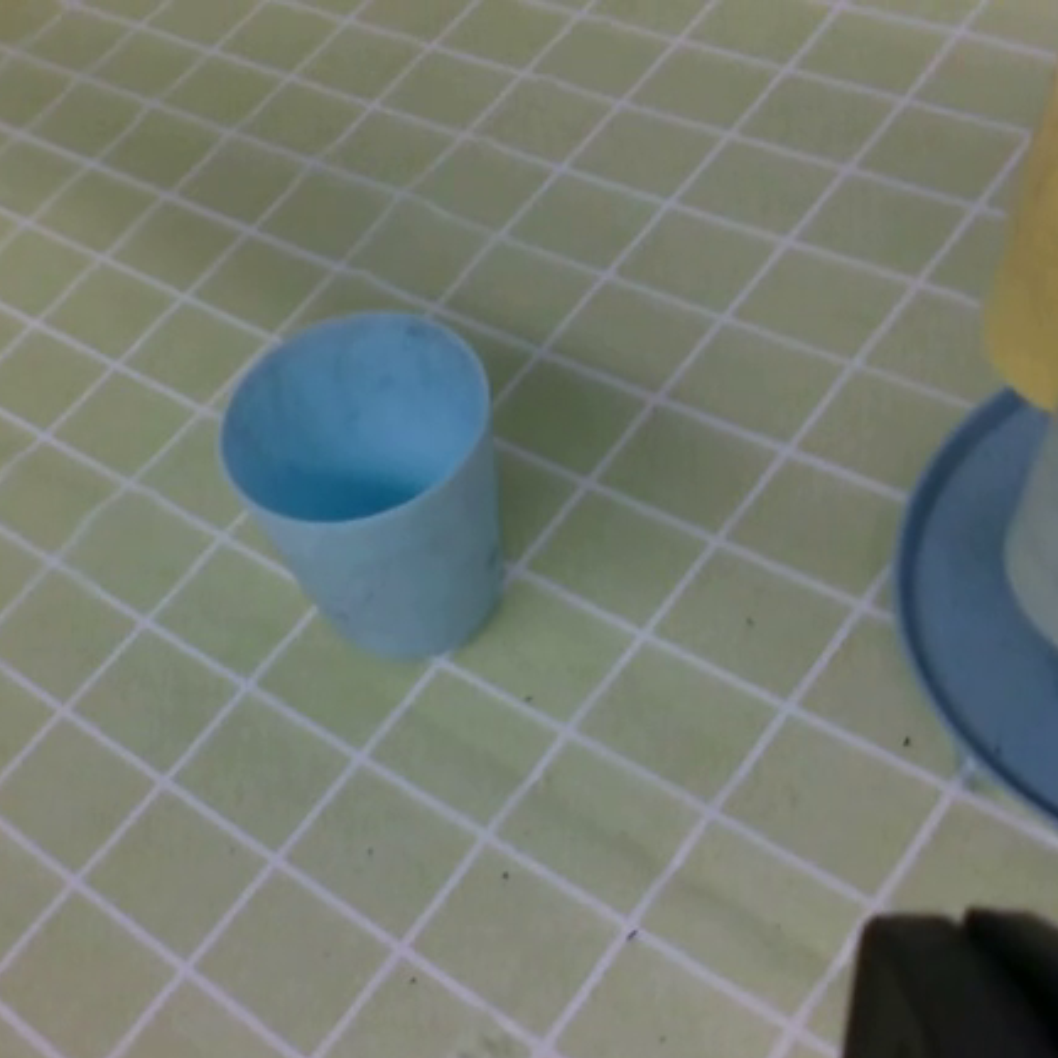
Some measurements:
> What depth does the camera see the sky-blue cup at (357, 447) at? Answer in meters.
Around 0.473 meters.
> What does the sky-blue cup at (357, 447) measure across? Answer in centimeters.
Somewhere near 7.5 centimeters.
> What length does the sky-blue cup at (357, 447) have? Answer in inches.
4.4 inches, roughly.
